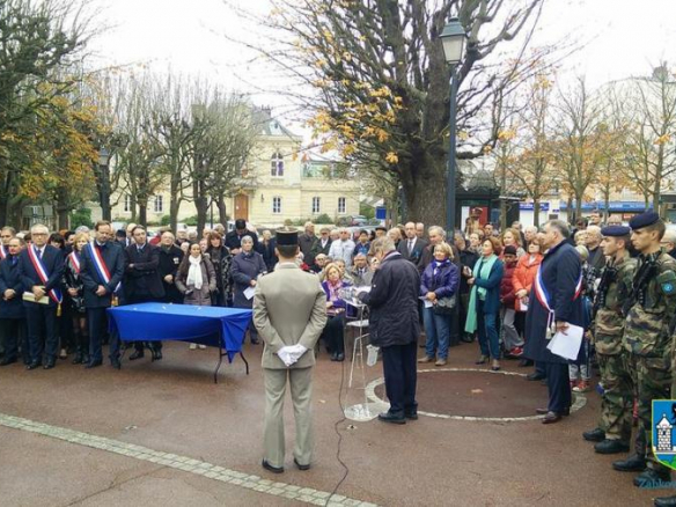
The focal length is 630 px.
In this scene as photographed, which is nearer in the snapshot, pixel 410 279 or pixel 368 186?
pixel 410 279

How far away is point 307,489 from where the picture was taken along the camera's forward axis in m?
4.95

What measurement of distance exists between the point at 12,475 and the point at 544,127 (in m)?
29.0

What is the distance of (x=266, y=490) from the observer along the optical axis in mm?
4921

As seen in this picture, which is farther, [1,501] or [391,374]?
[391,374]

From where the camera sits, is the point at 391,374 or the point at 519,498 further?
the point at 391,374

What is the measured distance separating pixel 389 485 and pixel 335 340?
5.01 meters

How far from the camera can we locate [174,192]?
103 feet

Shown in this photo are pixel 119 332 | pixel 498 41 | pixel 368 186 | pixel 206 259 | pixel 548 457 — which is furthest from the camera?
pixel 368 186

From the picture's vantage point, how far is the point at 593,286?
712 cm

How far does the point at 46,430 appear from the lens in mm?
6315

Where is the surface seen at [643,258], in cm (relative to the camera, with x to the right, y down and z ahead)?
(248, 4, 529)

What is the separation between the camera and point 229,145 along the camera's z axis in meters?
33.2

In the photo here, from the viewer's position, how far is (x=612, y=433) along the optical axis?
5.82m

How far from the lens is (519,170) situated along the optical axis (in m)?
34.2

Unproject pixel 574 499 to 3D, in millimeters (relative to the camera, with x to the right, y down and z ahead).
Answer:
(1775, 1849, 4860)

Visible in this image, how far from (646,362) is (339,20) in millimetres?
10480

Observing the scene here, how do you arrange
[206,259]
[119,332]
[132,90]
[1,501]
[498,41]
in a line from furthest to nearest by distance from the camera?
1. [132,90]
2. [498,41]
3. [206,259]
4. [119,332]
5. [1,501]

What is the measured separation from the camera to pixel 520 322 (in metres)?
10.2

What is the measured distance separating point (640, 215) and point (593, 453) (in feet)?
7.18

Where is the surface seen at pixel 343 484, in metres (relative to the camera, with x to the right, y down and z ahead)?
(0.04, 1.83, 5.04)

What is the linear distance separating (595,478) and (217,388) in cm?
455

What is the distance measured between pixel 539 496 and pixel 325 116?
9.05 m
